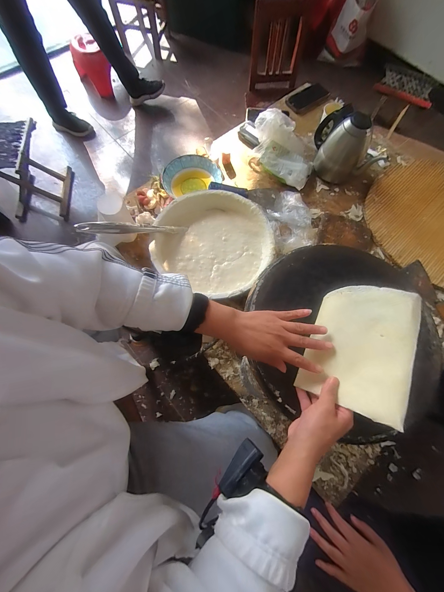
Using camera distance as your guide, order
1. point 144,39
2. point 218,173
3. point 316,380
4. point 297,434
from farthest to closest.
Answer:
point 144,39 → point 218,173 → point 316,380 → point 297,434

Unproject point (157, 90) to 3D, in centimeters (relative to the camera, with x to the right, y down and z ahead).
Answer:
(-38.1, -122.1, 138.7)

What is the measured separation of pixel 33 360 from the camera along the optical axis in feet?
0.70

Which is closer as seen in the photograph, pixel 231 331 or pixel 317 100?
pixel 231 331

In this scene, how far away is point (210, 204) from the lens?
24.16 inches

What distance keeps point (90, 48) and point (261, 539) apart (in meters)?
2.10

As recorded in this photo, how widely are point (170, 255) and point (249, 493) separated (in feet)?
1.59

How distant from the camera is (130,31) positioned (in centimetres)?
158.6

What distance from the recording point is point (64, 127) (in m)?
1.32

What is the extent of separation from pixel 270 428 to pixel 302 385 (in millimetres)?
200

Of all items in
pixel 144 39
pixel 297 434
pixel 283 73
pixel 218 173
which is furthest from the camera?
pixel 144 39

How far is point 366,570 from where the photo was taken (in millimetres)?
391

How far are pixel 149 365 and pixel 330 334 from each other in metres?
0.82

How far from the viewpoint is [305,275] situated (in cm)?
48.1

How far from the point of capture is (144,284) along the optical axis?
12.79 inches

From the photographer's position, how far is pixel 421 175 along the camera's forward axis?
738 mm

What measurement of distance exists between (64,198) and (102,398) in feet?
4.43

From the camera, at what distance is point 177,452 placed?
470mm

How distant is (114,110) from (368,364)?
2.10 metres

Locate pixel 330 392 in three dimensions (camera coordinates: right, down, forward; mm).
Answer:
(158, 141, 342)

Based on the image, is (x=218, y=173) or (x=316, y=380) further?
(x=218, y=173)

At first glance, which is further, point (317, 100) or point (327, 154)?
point (317, 100)

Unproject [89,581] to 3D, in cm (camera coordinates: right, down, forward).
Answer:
(-10.7, 23.0, 18.8)
